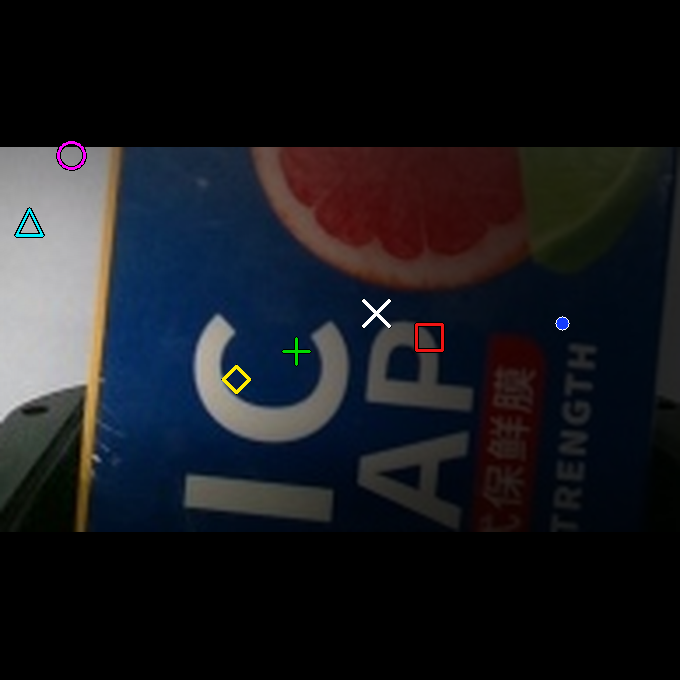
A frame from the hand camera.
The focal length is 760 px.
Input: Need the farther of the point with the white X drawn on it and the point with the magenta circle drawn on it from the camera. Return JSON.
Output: {"value": "point with the magenta circle drawn on it"}
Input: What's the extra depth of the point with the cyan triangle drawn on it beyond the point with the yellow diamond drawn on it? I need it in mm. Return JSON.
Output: {"value_mm": 65}
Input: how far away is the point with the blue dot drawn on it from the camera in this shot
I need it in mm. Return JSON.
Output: {"value_mm": 69}
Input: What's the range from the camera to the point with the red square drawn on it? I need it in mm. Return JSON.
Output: {"value_mm": 69}
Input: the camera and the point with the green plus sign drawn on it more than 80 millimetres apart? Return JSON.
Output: {"value": false}
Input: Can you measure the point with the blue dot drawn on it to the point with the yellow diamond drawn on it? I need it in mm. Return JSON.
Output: {"value_mm": 30}
